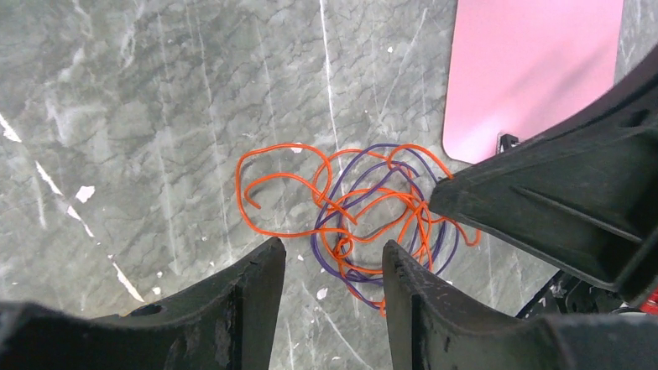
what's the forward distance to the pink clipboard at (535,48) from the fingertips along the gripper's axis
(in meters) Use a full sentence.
Projected onto the approach axis, the distance from the fingertips to the pink clipboard at (535,48) comes to 0.226 m.
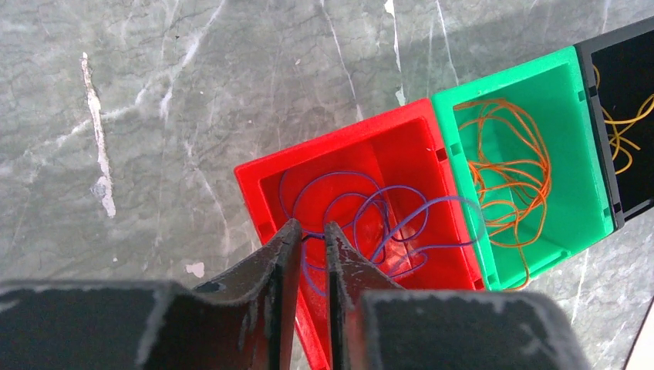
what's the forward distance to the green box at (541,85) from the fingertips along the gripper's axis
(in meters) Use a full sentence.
Projected onto the approach axis, the distance from the fingertips to the green box at (541,85) comes to 0.134 m.
